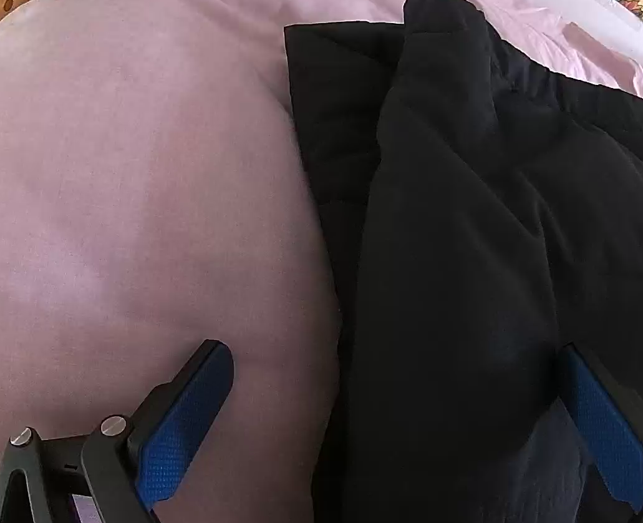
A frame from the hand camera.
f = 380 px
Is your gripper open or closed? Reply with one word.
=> Open
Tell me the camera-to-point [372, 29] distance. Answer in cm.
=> 17.4 cm
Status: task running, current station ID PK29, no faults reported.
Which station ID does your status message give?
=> The station ID is PK29.
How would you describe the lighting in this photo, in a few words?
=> Soft and fairly even
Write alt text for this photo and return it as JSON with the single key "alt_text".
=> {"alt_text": "A gripper with blue pads above folded black fabric lying on pink cloth"}
